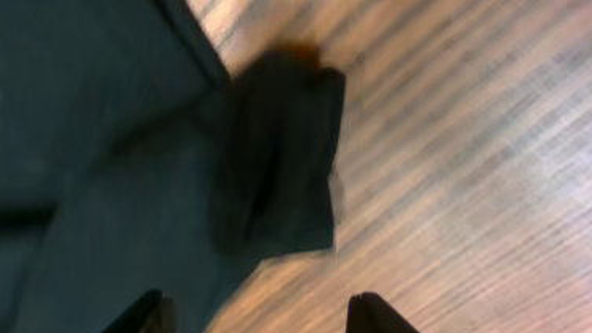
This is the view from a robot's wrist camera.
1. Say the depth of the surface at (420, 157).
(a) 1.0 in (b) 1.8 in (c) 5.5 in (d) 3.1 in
c
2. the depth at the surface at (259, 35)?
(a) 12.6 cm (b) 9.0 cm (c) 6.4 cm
a
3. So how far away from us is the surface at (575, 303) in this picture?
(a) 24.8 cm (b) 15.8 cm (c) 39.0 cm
b
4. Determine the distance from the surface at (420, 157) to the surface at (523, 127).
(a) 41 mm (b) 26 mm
b
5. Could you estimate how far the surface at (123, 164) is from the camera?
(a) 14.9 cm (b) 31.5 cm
a
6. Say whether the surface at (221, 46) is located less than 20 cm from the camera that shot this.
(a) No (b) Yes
b
